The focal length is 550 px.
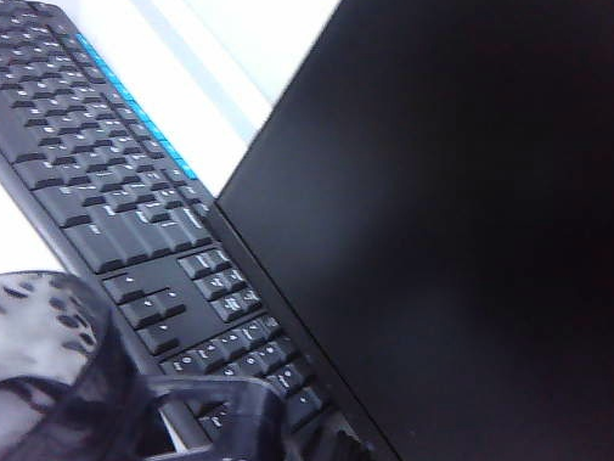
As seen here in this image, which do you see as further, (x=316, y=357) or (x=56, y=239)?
(x=56, y=239)

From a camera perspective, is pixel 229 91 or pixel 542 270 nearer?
pixel 542 270

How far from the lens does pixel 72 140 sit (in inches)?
15.97

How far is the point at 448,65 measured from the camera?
0.748 ft

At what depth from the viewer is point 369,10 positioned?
250 millimetres

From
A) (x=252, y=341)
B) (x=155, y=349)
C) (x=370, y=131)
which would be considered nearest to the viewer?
(x=370, y=131)

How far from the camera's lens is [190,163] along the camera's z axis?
473mm

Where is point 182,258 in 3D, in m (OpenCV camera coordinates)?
(-0.086, 0.019, 0.386)

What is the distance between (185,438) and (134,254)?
0.401 feet

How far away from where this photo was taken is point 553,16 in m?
0.199

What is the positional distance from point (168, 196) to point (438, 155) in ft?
0.802

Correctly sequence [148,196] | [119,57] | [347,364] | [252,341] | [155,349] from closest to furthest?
[347,364] < [155,349] < [252,341] < [148,196] < [119,57]

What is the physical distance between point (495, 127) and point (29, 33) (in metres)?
0.411

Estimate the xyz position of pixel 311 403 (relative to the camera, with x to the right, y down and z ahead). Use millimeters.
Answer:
(3, 111, 354)

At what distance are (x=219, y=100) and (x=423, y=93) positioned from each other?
0.810ft

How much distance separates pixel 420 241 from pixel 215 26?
289 millimetres

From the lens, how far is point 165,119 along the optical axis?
48.3cm

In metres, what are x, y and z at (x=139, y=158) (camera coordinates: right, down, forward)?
(-0.129, -0.055, 0.433)

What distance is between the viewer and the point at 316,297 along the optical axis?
29.2 cm

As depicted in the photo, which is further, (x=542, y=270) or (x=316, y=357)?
(x=316, y=357)

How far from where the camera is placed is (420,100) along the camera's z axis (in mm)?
238

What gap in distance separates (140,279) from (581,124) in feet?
0.870

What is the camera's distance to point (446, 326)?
0.803 feet
